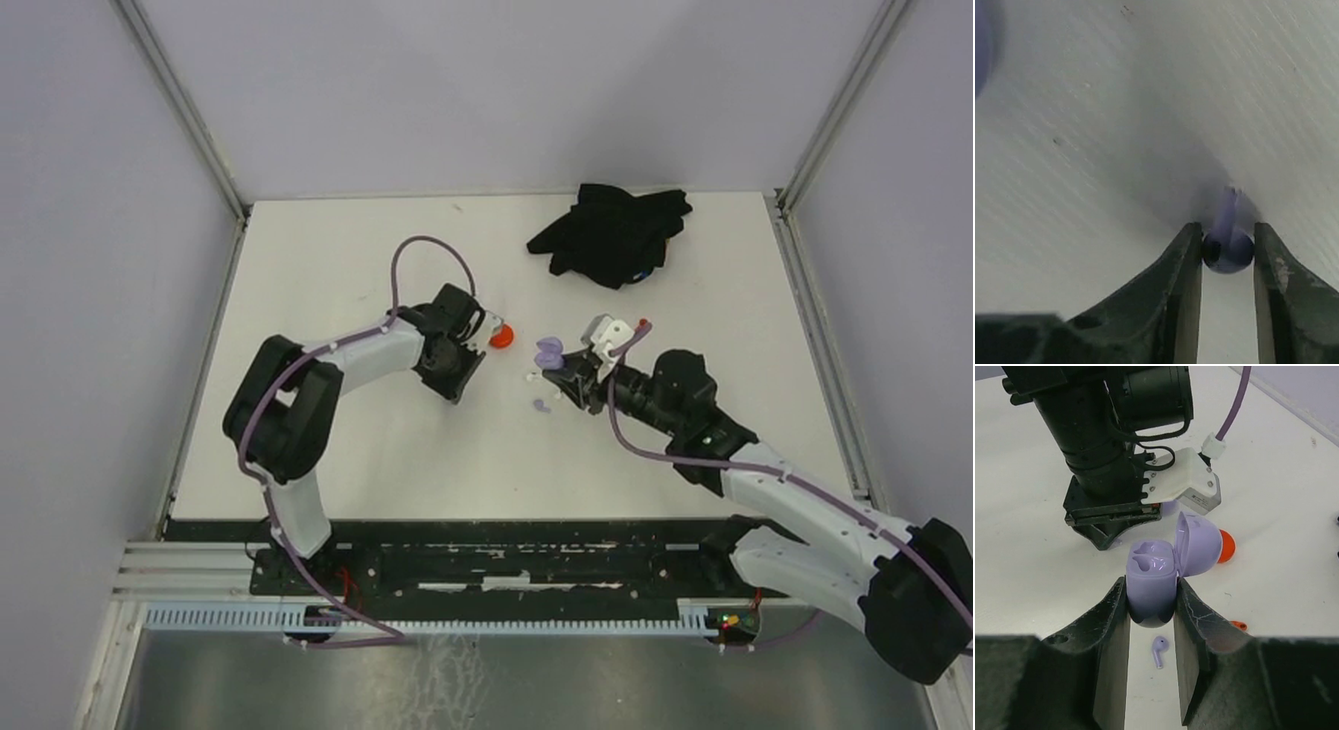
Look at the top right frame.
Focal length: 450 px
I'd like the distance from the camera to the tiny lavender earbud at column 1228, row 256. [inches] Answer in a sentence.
From the viewpoint of this photo, the tiny lavender earbud at column 1228, row 256 is 5.5 in away.
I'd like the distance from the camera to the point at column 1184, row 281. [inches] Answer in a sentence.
From the viewpoint of this photo, the point at column 1184, row 281 is 3.9 in away.
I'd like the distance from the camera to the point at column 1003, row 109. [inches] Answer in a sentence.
From the viewpoint of this photo, the point at column 1003, row 109 is 5.2 in away.
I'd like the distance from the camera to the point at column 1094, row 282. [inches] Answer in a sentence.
From the viewpoint of this photo, the point at column 1094, row 282 is 6.5 in away.
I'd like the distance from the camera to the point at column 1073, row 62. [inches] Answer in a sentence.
From the viewpoint of this photo, the point at column 1073, row 62 is 4.8 in away.
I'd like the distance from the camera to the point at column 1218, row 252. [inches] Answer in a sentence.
From the viewpoint of this photo, the point at column 1218, row 252 is 5.6 in away.
